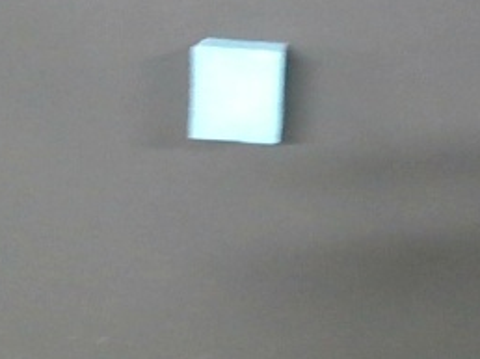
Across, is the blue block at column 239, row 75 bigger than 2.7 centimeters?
yes
